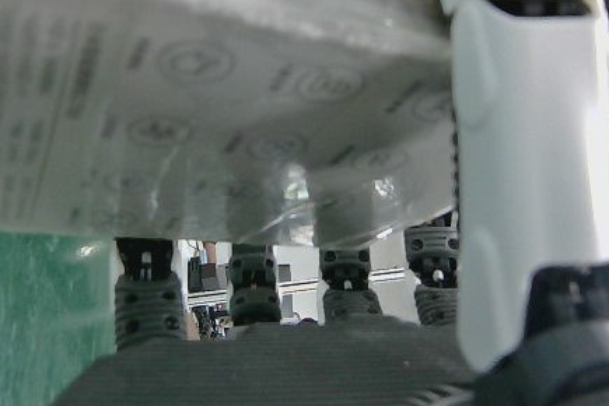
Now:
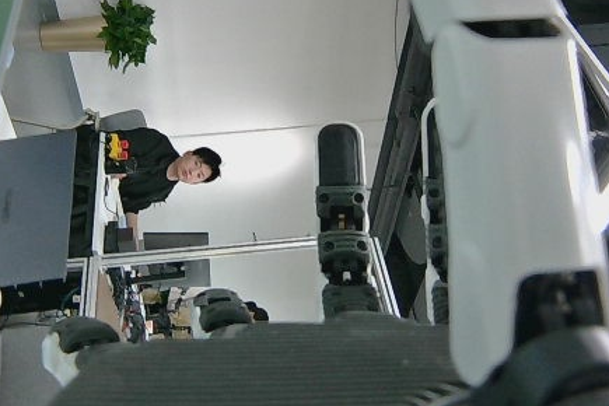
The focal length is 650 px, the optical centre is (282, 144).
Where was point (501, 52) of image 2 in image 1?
moved
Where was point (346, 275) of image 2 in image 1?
on the gripper
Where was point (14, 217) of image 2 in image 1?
hidden
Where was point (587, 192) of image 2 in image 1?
on the gripper
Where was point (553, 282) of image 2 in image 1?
on the gripper
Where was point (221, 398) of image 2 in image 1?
on the gripper
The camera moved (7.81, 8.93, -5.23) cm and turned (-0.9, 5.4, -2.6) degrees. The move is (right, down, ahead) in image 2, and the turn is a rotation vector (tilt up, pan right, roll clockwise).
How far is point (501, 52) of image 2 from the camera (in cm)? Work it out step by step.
In image 1: it moved, so can't triangulate
Depth: about 8.2 cm
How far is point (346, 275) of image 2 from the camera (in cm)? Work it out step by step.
In image 1: it moves with the camera, so can't triangulate
Depth: about 19.2 cm
